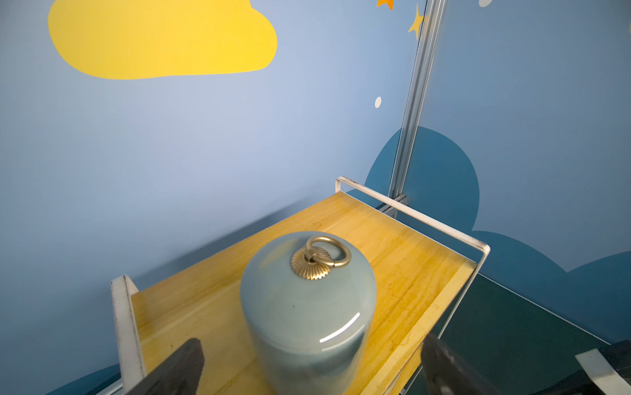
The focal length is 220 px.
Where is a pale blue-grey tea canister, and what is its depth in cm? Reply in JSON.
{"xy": [307, 281], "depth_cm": 11.1}
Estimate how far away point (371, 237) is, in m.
0.275
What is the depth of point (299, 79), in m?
0.408
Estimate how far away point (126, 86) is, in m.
0.258
